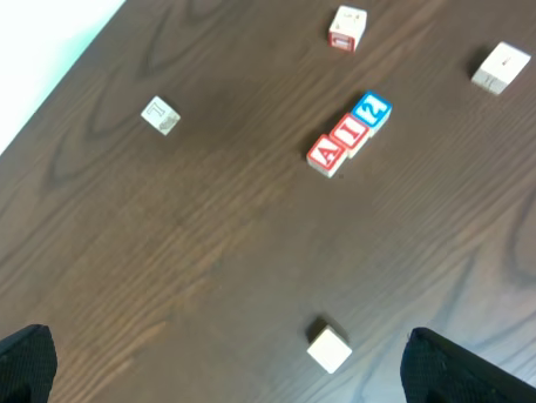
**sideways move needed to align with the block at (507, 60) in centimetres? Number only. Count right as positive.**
+26.7

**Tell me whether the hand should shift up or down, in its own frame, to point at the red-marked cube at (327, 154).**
down

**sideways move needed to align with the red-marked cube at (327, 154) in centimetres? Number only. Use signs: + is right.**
+10.6

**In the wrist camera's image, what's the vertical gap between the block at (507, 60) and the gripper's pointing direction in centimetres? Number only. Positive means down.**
-4.4

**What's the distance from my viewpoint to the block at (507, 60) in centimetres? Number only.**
35.5

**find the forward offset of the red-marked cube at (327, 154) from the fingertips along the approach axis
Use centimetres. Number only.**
30.5

